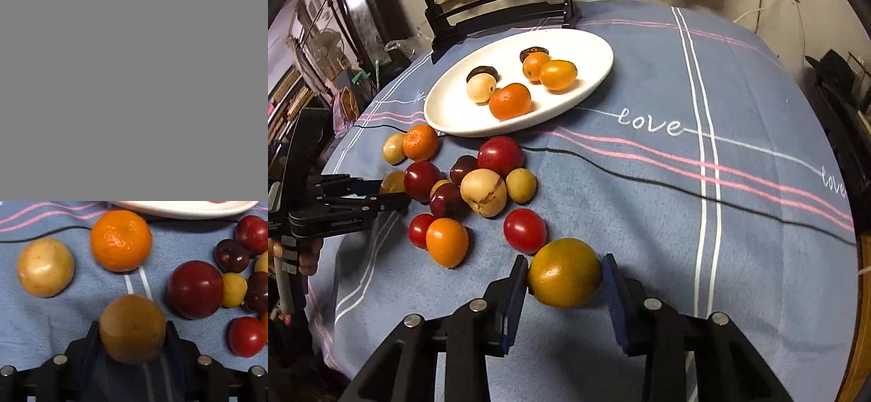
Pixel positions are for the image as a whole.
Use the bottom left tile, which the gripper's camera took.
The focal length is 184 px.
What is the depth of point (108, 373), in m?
0.114
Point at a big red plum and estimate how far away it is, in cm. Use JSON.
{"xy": [194, 289], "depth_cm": 10.8}
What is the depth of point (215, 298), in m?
0.109
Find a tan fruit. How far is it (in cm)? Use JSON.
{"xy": [45, 267], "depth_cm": 11.7}
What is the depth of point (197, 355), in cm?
8.2
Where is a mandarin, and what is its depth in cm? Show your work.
Position in the image: (121, 240)
Opposite edges: (98, 263), (143, 218)
Span in pixels = √((143 - 98)² + (263 - 218)²) = 64 px
Actual span ≈ 4.5 cm
Depth = focal length · actual span / span in pixels = 184 · 4.5 / 64 = 12.9 cm
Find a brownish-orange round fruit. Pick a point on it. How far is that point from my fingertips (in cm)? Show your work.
Where the fingertips would meet: pixel (131, 325), depth ≈ 13.1 cm
Brownish-orange round fruit: pixel (132, 328), depth ≈ 10.1 cm
Forward = object depth - fingertip depth = 10.1 - 13.1 = -3.0 cm
Right of the fingertips ≈ 0.1 cm
Down from the fingertips ≈ -0.6 cm
Distance = √(forward² + right² + down²) = √((-3.0)² + 0.1² + (-0.6)²) = 3.1 cm
